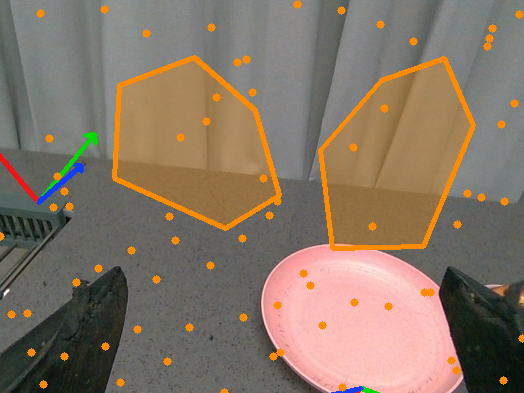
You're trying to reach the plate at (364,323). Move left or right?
right
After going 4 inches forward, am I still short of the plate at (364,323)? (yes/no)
yes
